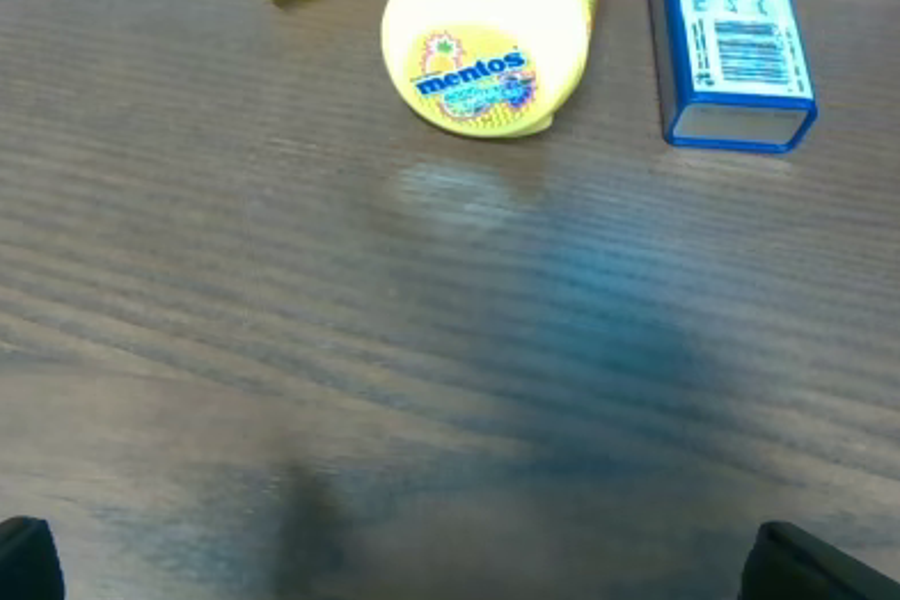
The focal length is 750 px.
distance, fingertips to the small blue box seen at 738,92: 177 millimetres.
